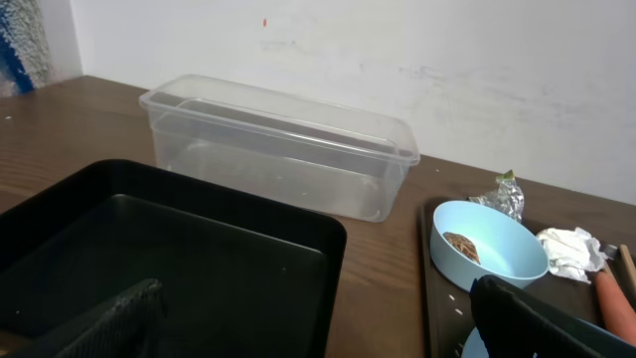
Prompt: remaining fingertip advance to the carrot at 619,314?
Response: About 15.1 cm

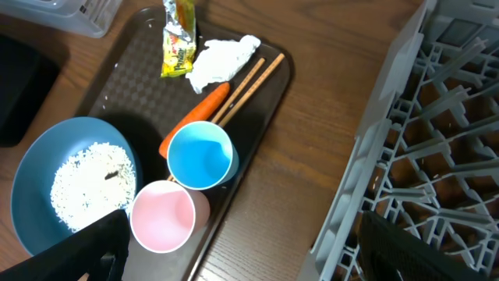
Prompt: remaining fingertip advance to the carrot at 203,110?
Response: About 27.0 cm

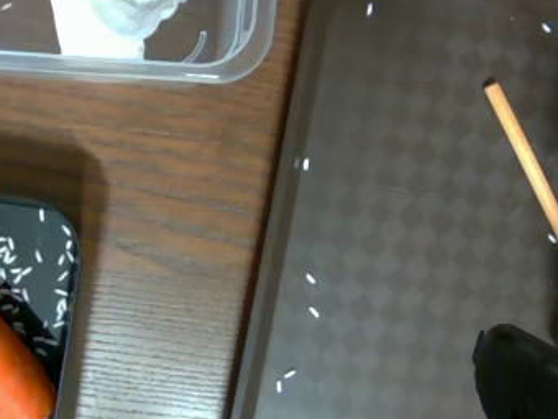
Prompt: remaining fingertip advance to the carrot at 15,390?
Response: About 10.4 cm

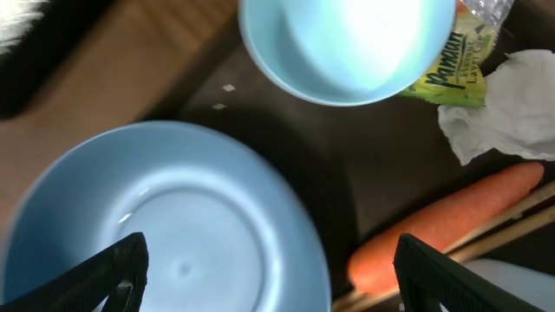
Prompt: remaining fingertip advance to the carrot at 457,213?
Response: About 7.2 cm

